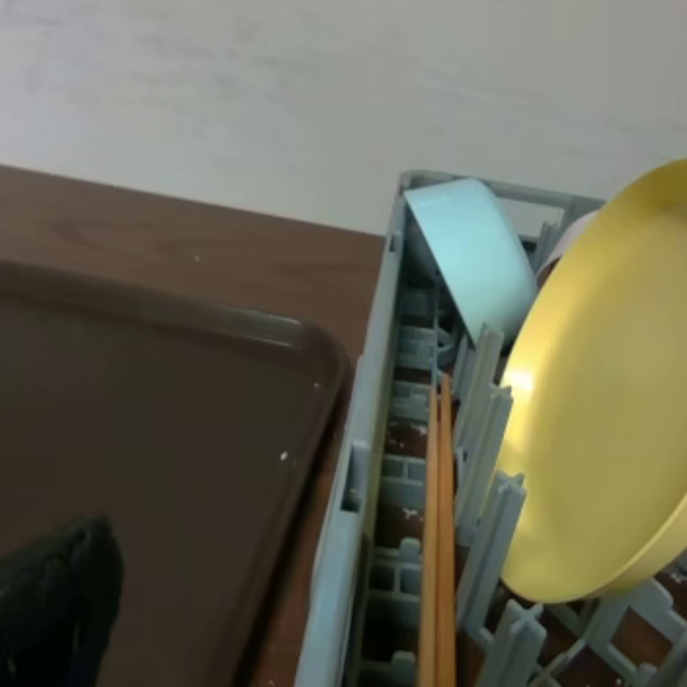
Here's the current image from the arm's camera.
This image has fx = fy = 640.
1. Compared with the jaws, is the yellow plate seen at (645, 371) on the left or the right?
right
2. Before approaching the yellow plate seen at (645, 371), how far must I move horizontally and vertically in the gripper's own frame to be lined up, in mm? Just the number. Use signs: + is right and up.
[92, -52]
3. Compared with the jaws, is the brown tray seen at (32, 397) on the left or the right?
left
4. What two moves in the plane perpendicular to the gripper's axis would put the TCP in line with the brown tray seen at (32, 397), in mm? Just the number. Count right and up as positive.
[-213, -103]
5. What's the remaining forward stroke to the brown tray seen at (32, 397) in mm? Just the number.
225
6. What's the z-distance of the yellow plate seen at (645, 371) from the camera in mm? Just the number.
262
